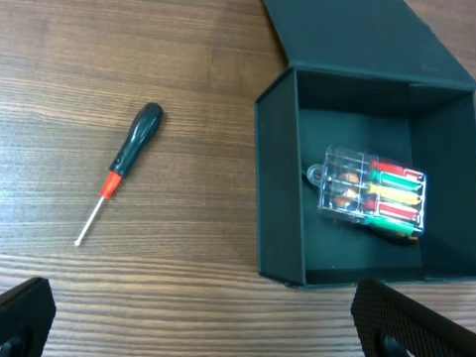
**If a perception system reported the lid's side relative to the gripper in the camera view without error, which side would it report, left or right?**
Right

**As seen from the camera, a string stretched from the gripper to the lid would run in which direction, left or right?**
Right

